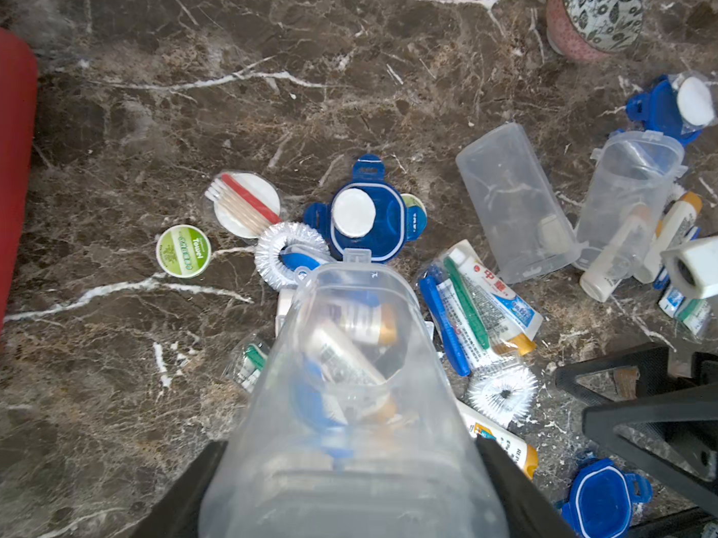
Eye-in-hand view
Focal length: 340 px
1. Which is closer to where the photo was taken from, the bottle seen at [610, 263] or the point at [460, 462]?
point at [460, 462]
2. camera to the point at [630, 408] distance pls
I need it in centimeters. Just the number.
19.4
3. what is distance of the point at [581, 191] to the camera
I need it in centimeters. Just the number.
44.2
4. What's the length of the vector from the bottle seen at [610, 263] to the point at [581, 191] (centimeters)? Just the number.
9.4
